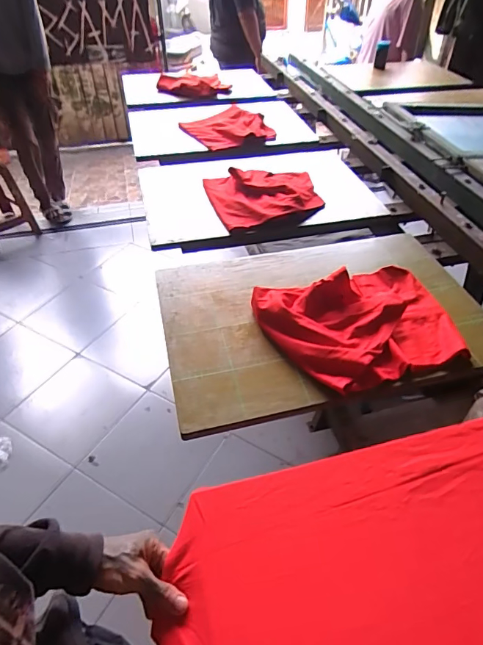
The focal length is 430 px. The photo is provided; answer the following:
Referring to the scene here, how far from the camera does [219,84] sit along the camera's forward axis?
1641 mm

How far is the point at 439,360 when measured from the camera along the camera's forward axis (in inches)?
27.85

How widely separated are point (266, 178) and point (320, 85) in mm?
843

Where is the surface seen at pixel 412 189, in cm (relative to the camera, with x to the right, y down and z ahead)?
(43.5, -33.8, 107.2)

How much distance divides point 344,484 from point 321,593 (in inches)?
5.05

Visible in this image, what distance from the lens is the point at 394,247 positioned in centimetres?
93.3

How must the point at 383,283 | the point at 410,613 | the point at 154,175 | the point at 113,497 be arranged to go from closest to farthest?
the point at 410,613, the point at 383,283, the point at 154,175, the point at 113,497

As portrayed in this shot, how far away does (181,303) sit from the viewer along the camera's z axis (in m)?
0.810

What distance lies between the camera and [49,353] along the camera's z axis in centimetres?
186.2

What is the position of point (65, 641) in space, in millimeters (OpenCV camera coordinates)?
(-189, 343, 484)

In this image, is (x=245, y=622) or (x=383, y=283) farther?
(x=383, y=283)

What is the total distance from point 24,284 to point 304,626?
1994 millimetres

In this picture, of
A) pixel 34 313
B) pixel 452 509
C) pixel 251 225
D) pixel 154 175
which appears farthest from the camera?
pixel 34 313

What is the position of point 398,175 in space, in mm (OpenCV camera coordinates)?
(409, -385, 1100)

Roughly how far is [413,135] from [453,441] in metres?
1.045

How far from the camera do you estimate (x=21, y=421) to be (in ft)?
5.306

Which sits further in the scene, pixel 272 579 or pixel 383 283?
pixel 383 283

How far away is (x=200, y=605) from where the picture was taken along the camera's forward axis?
490 mm

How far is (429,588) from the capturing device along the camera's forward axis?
19.30 inches

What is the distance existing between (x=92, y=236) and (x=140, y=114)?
3.333 feet

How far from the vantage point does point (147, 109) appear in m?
1.488

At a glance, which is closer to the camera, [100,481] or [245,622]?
[245,622]

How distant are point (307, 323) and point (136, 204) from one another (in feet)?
6.469
